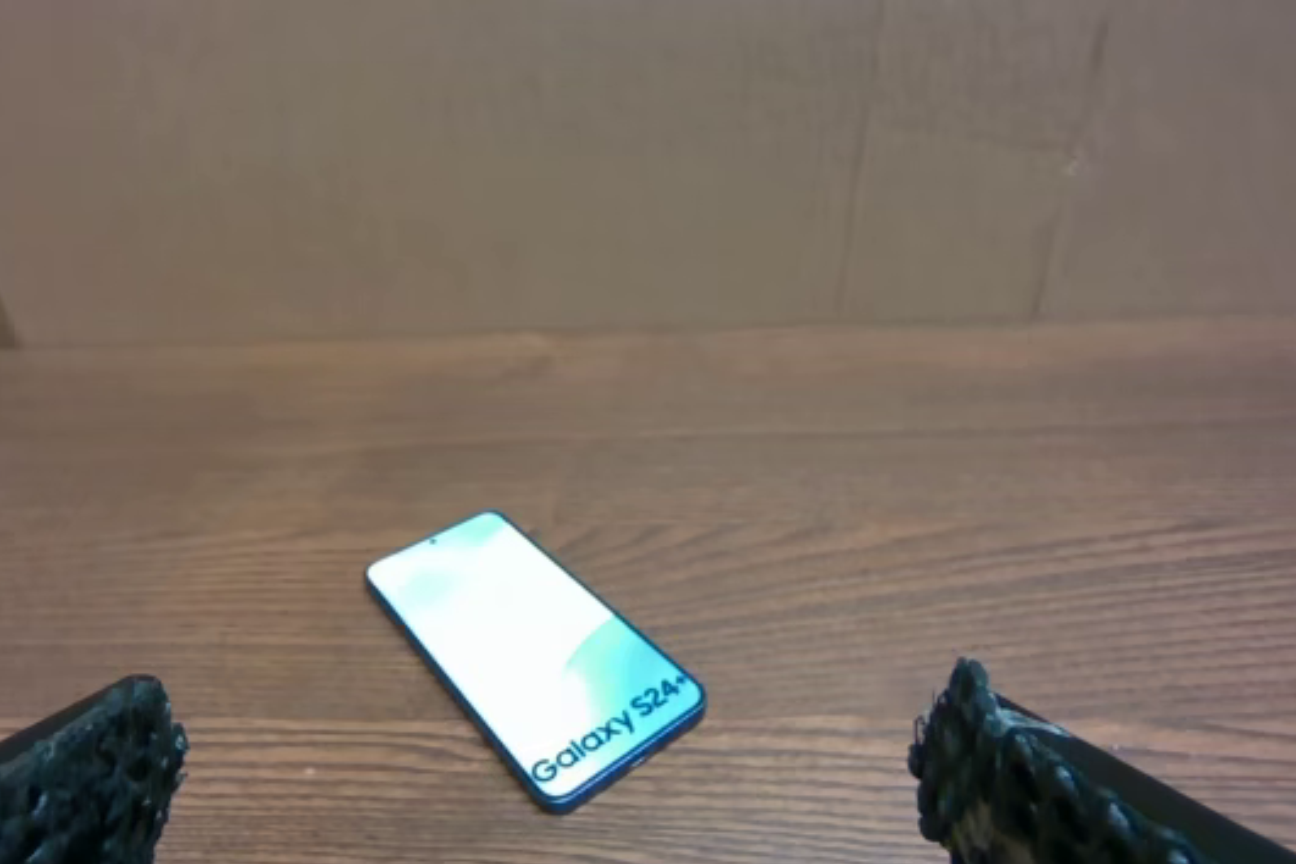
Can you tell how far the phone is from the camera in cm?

30.0

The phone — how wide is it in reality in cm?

7.3

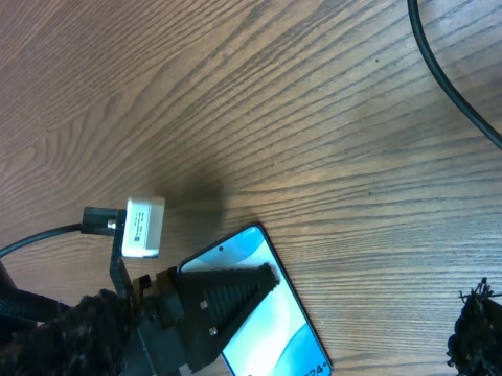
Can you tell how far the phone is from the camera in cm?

28.8

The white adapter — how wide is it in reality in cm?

2.3

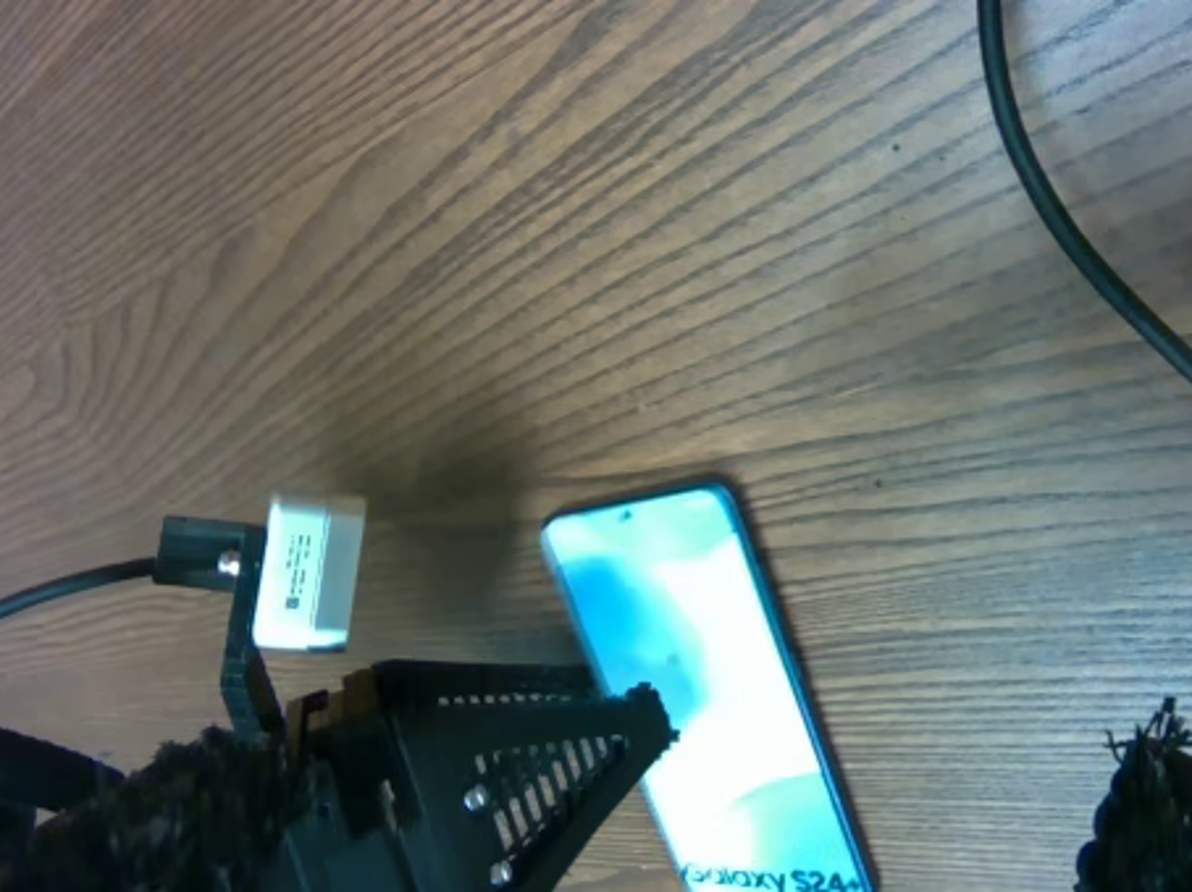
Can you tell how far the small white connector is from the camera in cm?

22.2

